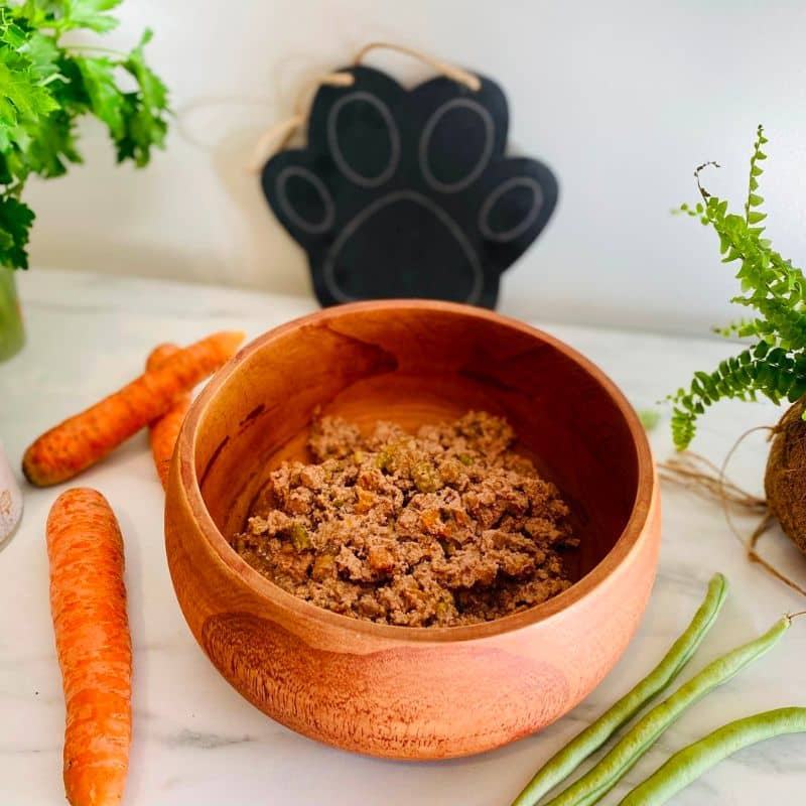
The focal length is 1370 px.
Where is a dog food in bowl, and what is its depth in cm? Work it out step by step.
Pixel: (411, 523)
Opposite edges: (248, 520), (571, 532)
Size in pixels = √((571 − 248)² + (532 − 520)²) = 323 px
Physical size ≈ 14.3 cm
Depth = focal length × physical size / size in pixels = 1370 × 14.3 / 323 = 60.7 cm
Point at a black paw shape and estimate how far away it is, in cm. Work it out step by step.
Pixel: (409, 190)
Opposite edges: (262, 178), (554, 205)
Size in pixels = √((554 − 262)² + (205 − 178)²) = 293 px
Physical size ≈ 16.2 cm
Depth = focal length × physical size / size in pixels = 1370 × 16.2 / 293 = 75.7 cm
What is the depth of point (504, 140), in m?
0.727
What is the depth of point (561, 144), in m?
0.727
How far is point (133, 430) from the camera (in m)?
0.708
